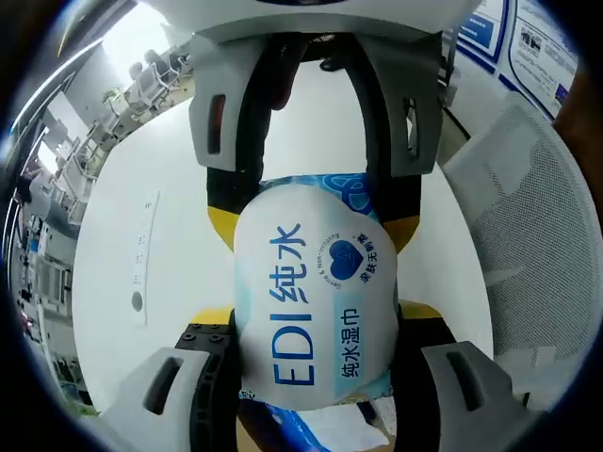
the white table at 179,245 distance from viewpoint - 11 inches
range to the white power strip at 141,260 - 11 inches
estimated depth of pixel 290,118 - 15 inches
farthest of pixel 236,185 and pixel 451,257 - pixel 451,257
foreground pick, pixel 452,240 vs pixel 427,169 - pixel 427,169
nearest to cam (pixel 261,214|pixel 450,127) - pixel 261,214
